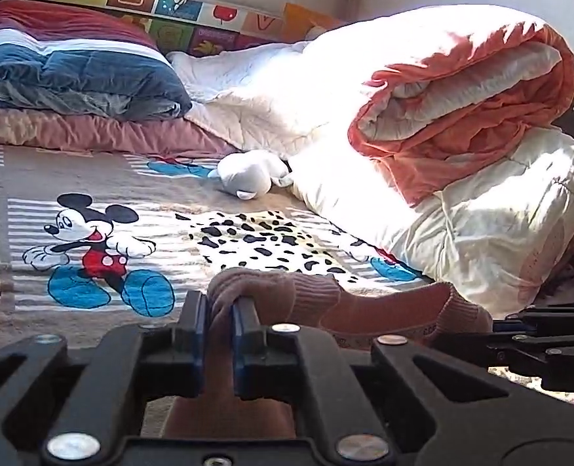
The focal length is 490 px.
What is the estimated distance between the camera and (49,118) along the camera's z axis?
3.387 ft

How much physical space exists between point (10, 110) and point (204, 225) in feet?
1.833

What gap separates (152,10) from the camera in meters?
1.459

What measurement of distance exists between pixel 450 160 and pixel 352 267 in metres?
0.287

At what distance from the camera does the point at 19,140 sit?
98.5cm

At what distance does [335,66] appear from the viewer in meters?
1.072

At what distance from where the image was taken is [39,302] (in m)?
0.572

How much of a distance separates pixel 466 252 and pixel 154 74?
875 mm

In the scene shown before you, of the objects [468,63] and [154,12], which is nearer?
[468,63]

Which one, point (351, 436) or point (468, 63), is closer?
point (351, 436)

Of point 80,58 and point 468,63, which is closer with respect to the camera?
point 468,63

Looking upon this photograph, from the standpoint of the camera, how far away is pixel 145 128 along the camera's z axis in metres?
1.181

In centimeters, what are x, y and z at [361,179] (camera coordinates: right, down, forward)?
(16.2, -11.4, 104.7)

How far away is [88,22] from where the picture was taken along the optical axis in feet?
4.107

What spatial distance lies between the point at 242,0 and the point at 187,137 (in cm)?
74.9

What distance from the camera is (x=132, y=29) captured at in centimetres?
134.3

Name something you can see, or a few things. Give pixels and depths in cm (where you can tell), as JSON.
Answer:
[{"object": "white soft toy", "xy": [249, 175], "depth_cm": 107.2}, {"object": "rolled orange-and-white quilt", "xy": [466, 109], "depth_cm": 92.7}, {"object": "pink sweater", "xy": [282, 299]}, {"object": "Mickey Mouse blanket", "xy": [84, 240], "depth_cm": 74.4}]

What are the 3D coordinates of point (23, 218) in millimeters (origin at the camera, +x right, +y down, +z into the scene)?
(-440, -18, 736)
